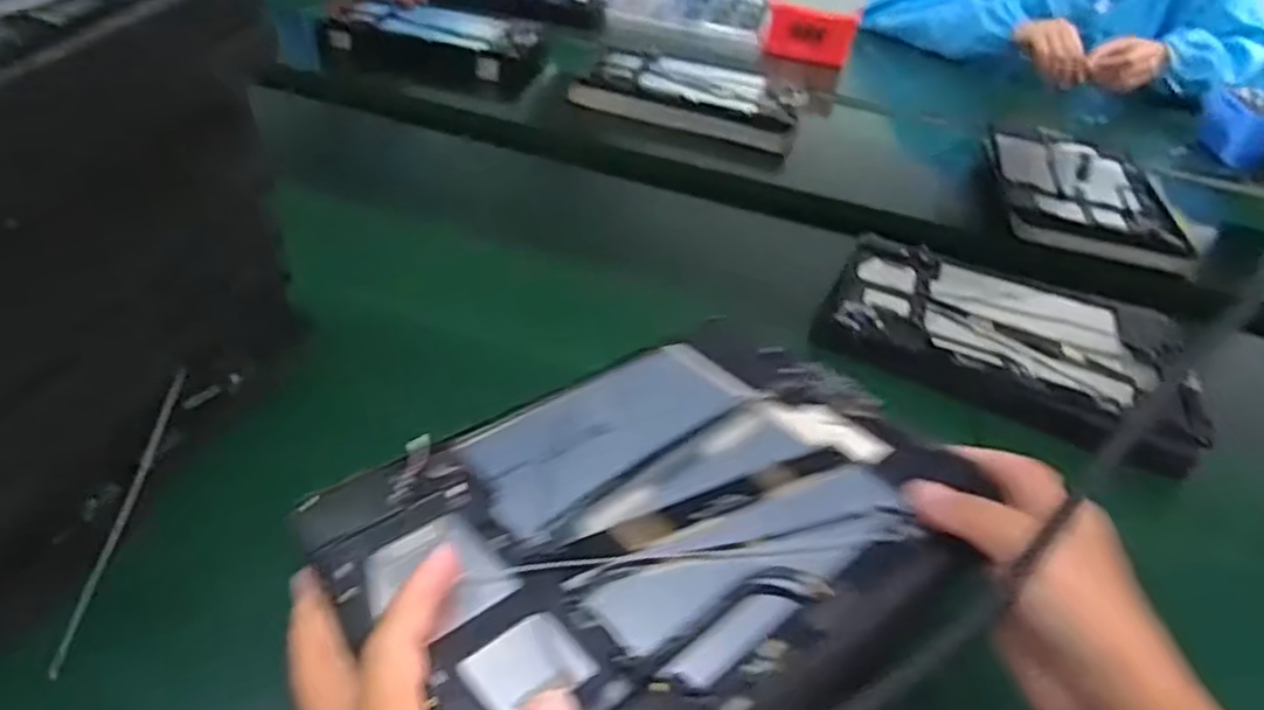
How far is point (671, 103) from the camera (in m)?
0.886
